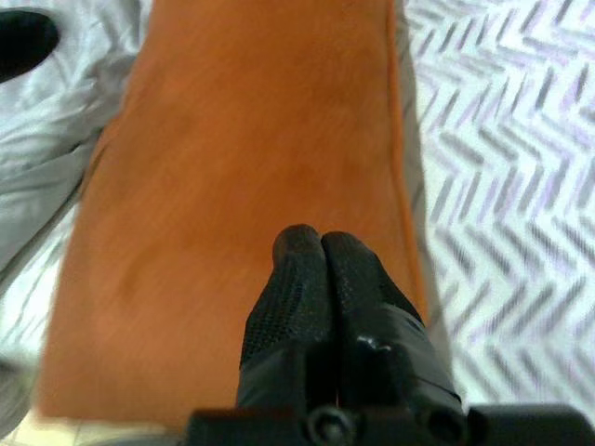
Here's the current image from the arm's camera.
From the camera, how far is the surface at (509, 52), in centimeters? 25.6 centimeters
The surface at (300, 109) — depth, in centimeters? 21.9 centimeters
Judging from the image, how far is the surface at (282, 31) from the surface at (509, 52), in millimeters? 158 millimeters
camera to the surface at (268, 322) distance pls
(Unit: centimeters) 6.5 centimeters
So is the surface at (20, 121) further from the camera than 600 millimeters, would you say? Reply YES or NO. NO
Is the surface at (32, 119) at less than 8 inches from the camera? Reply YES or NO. NO
